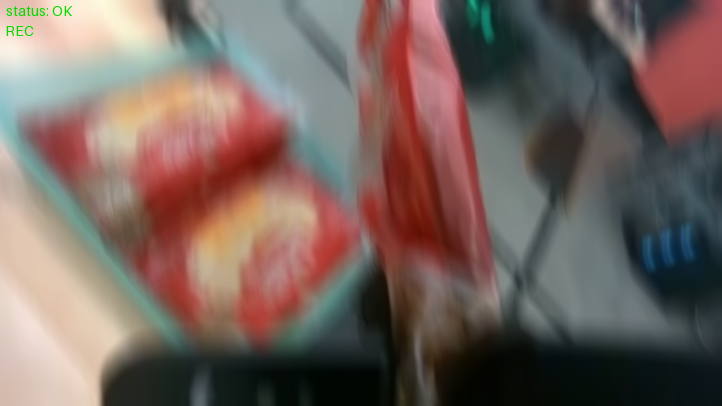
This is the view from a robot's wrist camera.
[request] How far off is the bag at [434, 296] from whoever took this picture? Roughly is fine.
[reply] Roughly 3 inches from the viewpoint.
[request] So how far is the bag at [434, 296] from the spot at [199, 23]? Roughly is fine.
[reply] I get 17 inches.
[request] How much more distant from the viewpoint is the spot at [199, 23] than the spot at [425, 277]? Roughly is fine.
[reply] Estimated 13 inches.
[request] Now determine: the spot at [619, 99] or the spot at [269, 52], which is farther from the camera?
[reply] It would be the spot at [619, 99].
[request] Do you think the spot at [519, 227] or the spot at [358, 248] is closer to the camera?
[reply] The spot at [358, 248] is nearer.
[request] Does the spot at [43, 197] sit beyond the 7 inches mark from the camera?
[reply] yes
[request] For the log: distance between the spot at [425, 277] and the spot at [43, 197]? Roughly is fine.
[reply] It's about 13 inches.
